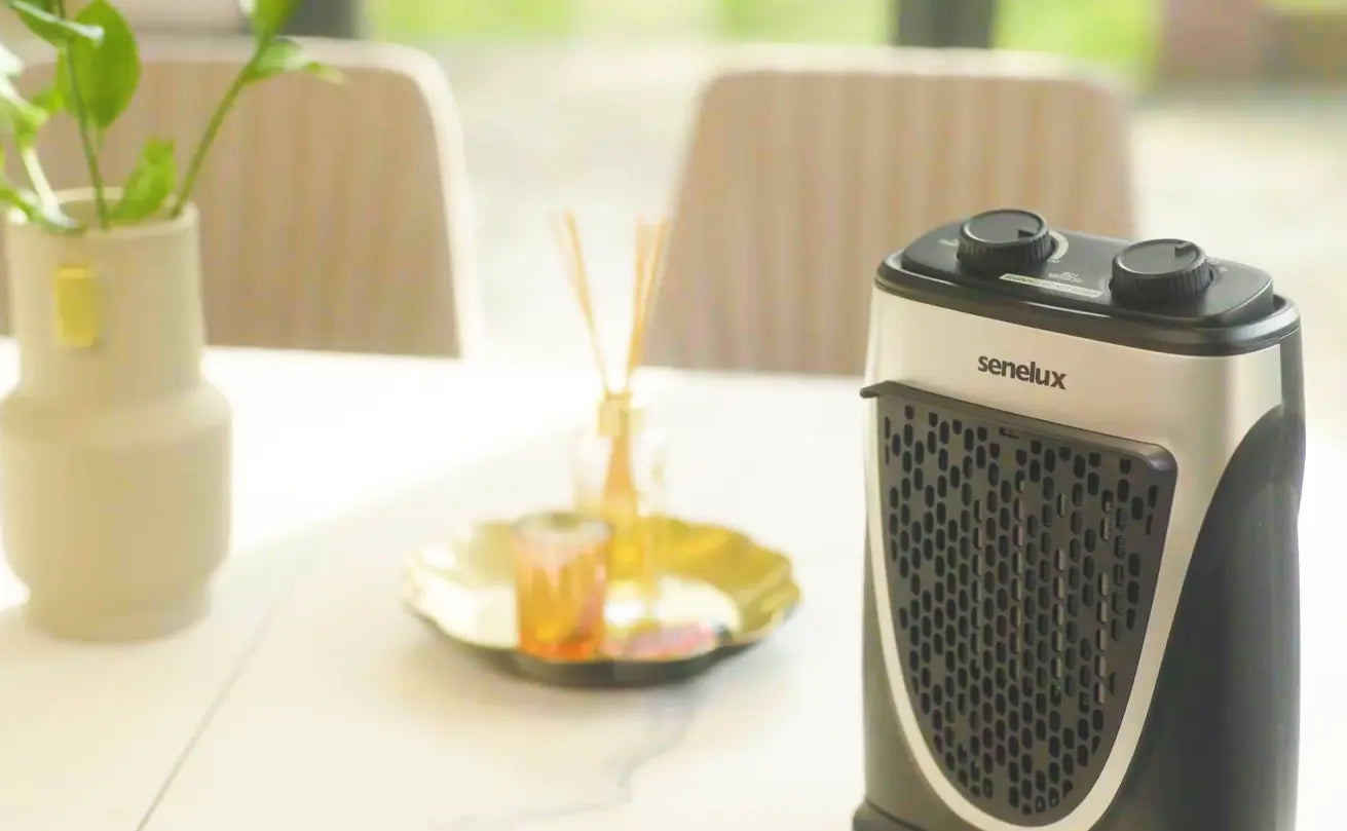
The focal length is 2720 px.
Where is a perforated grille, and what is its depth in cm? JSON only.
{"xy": [1016, 592], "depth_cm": 122.7}
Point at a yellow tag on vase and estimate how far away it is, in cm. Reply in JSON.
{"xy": [76, 307], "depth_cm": 142.3}
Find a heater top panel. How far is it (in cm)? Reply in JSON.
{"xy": [1092, 286], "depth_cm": 119.4}
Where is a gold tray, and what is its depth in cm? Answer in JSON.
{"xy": [685, 609], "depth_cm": 153.9}
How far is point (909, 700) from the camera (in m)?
1.29
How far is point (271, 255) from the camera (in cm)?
224.3
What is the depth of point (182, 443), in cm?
145.2
